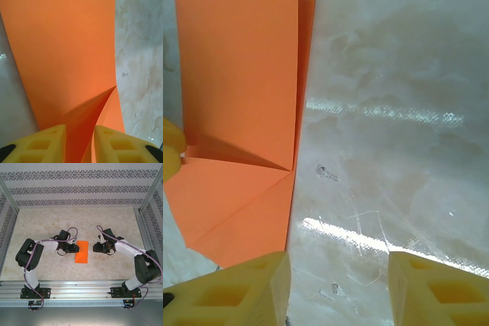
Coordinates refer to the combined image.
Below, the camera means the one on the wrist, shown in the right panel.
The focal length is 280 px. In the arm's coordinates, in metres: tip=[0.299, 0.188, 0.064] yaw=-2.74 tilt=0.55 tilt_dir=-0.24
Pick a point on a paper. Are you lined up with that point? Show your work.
Paper: at (240, 79)
Where the gripper would land: (387, 215)
Offset right in the picture ≈ -0.092 m
Offset up in the picture ≈ 0.074 m
Picture right, in the arm's axes = (cos(yaw), sin(yaw)) = (cos(-2.74), sin(-2.74)) = (-0.920, -0.391)
Picture up, in the arm's axes = (-sin(yaw), cos(yaw)) = (0.391, -0.920)
Move = offset right · picture right + offset up · picture up = -0.092 · (-0.920, -0.391) + 0.074 · (0.391, -0.920) = (0.114, -0.032) m
Target = tip + move = (0.299, 0.188) + (0.114, -0.032) = (0.413, 0.156) m
Length of the move = √(0.114² + (-0.032)²) = 0.118 m
Lined up (within 0.02 m)? 0.118 ≥ 0.02, so no
